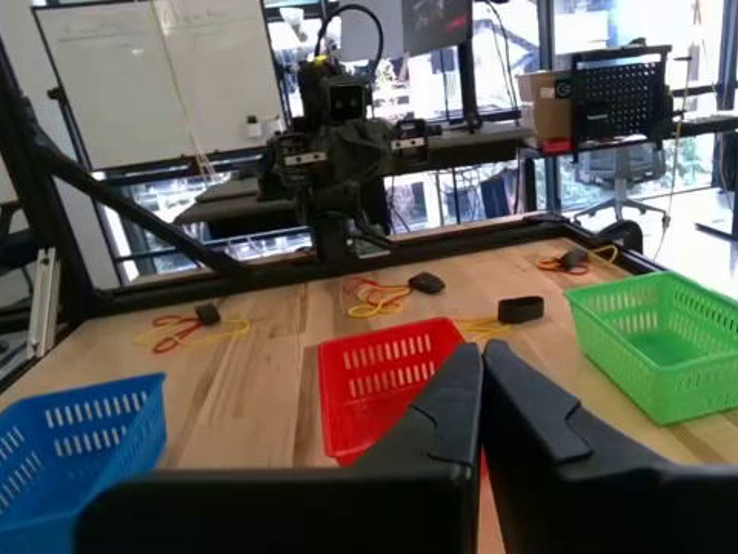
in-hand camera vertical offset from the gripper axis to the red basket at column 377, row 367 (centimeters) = 16.5 down
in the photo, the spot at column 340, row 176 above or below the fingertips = above
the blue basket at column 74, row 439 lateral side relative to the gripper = left
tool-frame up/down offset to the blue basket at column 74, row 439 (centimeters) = 20.1 down
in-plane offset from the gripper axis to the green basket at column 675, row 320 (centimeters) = 21.1 right, 14.6 down
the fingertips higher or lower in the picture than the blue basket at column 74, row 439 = higher
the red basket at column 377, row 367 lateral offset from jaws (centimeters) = 6.1 left
